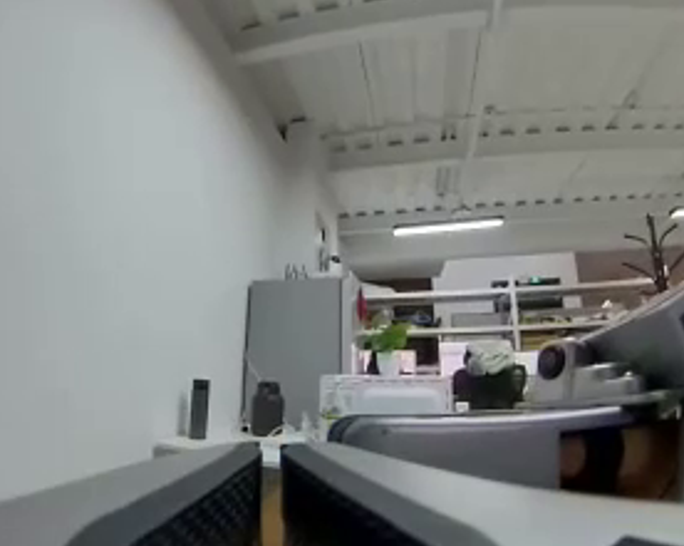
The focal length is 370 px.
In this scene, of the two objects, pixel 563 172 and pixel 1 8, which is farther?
pixel 563 172

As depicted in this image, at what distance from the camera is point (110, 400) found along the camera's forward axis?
0.914m

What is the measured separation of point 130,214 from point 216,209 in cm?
58.7

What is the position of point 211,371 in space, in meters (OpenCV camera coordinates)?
(-0.544, 0.428, 1.505)

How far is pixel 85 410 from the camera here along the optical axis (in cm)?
81.6

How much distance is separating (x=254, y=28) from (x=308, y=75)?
1.739 ft

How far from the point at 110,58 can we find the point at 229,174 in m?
0.862

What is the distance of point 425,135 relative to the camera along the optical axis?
298.7 cm

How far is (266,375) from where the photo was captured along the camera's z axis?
1764 millimetres

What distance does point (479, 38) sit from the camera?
1.998 metres

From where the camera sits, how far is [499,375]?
7.877ft

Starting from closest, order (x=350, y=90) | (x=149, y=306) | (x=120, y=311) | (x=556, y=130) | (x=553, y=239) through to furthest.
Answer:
(x=120, y=311) < (x=149, y=306) < (x=350, y=90) < (x=556, y=130) < (x=553, y=239)

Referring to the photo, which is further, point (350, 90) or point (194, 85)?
point (350, 90)

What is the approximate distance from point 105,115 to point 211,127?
700mm

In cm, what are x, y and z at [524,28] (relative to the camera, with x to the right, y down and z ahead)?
(111.6, -138.4, 190.3)

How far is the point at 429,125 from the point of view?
9.313 feet

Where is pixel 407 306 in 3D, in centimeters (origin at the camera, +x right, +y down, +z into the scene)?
(80.1, 40.6, 460.5)

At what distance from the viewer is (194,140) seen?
4.685 feet

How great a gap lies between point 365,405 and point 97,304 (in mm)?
898

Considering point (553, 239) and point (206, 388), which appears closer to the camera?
point (206, 388)

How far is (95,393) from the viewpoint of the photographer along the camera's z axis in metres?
0.859

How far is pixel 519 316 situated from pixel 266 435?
345.5 cm

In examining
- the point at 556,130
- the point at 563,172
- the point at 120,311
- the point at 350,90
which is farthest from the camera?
the point at 563,172
